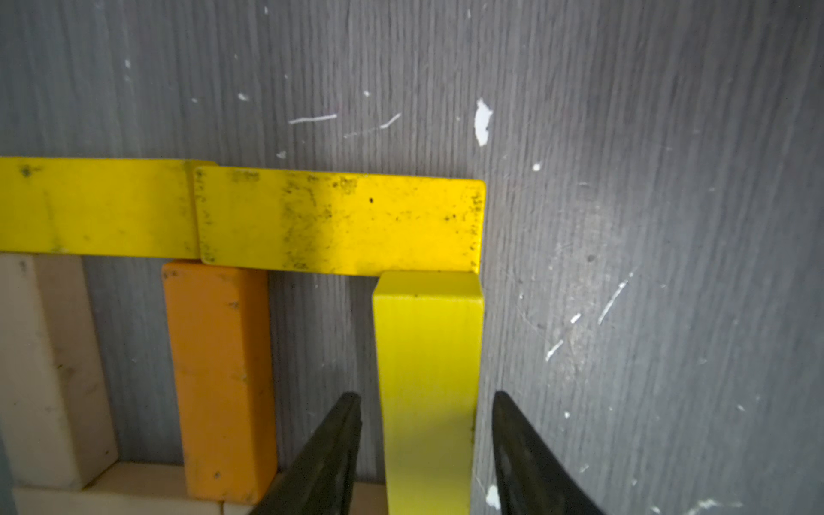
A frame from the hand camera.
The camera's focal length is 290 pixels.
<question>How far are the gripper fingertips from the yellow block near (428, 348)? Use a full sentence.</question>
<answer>The straight-line distance between the gripper tips and the yellow block near (428, 348) is 3.2 centimetres.</answer>
